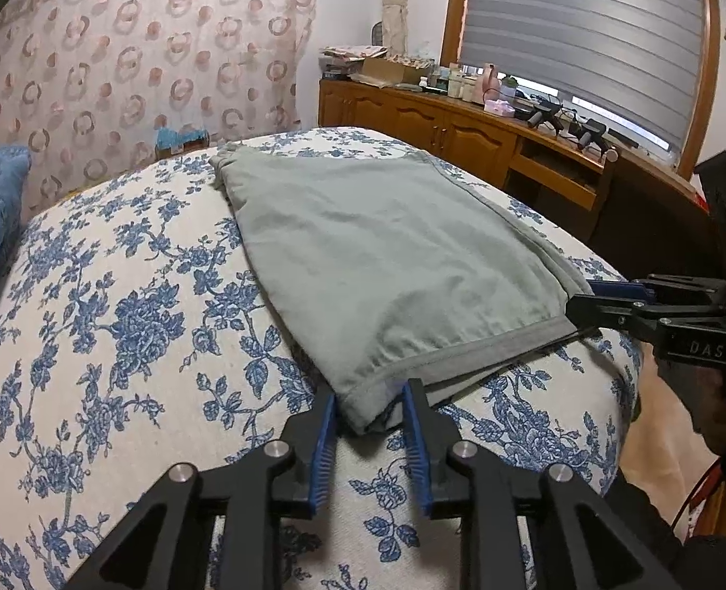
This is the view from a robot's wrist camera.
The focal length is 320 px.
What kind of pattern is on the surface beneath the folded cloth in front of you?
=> Blue flowers on off-white
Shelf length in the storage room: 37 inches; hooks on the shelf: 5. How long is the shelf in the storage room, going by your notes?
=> 37 inches
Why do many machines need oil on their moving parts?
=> Oil reduces friction and wear between parts that rub together.
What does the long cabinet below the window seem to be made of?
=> Wood
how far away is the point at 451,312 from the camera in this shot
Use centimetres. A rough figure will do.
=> 15 centimetres
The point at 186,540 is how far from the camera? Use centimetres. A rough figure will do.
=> 4 centimetres
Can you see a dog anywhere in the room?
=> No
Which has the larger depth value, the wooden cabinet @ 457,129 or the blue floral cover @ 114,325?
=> The wooden cabinet
